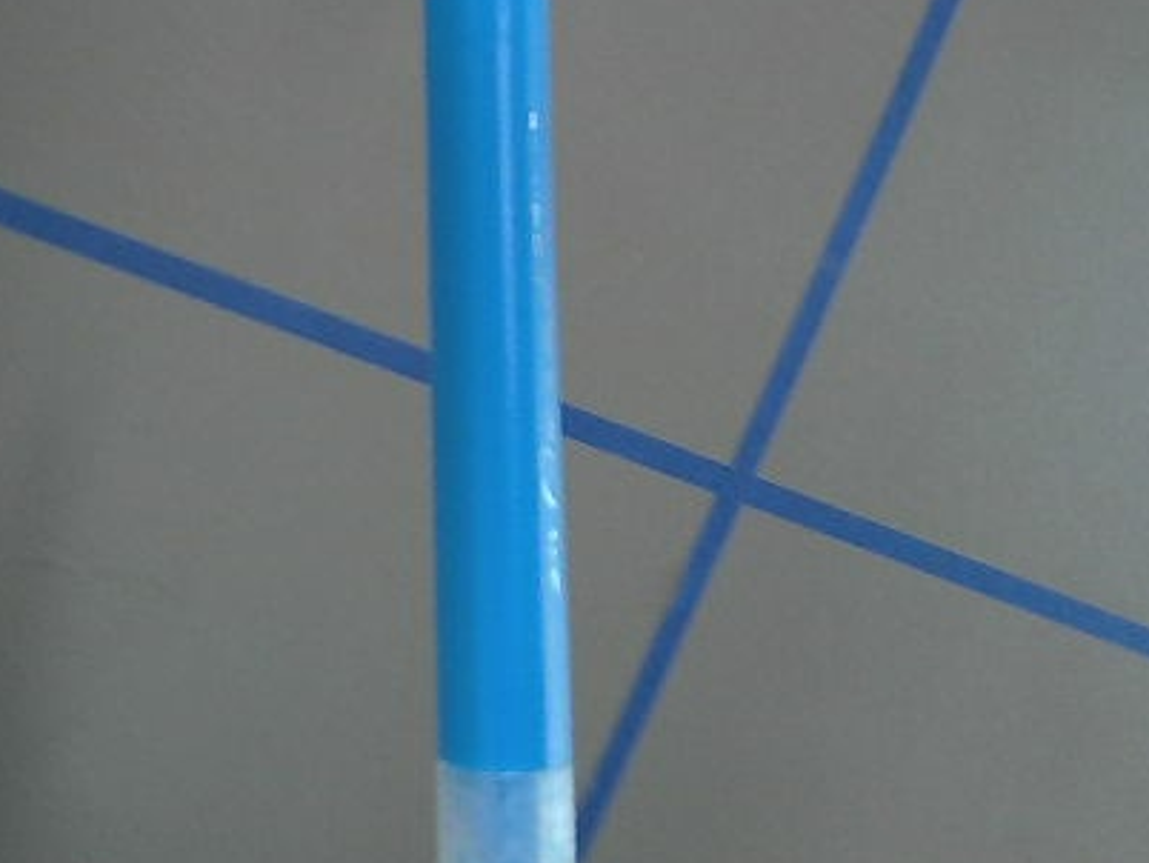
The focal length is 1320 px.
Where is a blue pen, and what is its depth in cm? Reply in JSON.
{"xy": [501, 592], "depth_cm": 14.0}
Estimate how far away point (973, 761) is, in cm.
47.3
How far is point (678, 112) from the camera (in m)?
0.42
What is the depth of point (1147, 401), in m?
0.47
